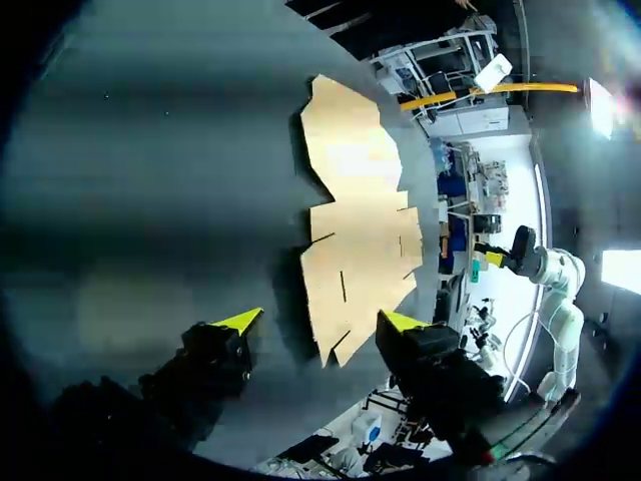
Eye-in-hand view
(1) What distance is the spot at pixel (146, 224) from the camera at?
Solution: Roughly 10.8 cm.
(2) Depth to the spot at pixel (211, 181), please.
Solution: Roughly 14.6 cm.
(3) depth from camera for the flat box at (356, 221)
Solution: Roughly 28.0 cm.
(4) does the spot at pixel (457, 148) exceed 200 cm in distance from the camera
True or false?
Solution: True.
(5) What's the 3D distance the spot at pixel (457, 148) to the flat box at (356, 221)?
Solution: Roughly 469.7 cm.
